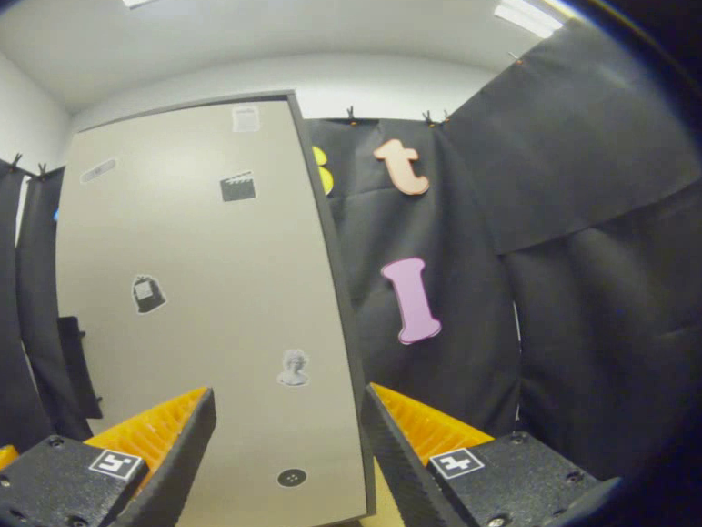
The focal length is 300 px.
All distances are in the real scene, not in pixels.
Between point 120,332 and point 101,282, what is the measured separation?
2.83 inches

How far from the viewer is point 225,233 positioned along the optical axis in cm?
31.3

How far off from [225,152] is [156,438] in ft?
1.21

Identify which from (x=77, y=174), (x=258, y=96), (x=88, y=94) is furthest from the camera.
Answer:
(x=88, y=94)

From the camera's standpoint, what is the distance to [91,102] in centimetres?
85.7

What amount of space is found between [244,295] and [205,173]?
0.18 meters

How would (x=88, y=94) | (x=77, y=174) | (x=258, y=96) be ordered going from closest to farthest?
(x=77, y=174) → (x=258, y=96) → (x=88, y=94)

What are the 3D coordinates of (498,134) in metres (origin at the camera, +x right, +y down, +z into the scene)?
(0.570, -0.526, 0.881)

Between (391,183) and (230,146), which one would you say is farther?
(391,183)

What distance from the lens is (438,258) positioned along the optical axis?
36.88 inches

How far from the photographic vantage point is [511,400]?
0.91 meters

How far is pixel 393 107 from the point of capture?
3.556 feet

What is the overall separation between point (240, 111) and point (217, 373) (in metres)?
0.40

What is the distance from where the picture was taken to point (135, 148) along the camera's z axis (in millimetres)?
290

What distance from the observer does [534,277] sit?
88.8 centimetres

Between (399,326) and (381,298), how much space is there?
114 mm

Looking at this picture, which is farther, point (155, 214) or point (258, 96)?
point (258, 96)

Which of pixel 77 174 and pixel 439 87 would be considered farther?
pixel 439 87

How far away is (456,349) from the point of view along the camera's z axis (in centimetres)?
90.0

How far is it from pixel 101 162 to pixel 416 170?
0.94m

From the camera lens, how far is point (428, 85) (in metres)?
1.19

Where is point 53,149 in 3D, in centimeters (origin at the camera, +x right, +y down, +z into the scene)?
(-124.4, -62.2, 67.7)

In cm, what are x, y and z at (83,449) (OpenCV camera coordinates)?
(-7.9, 6.7, 4.3)
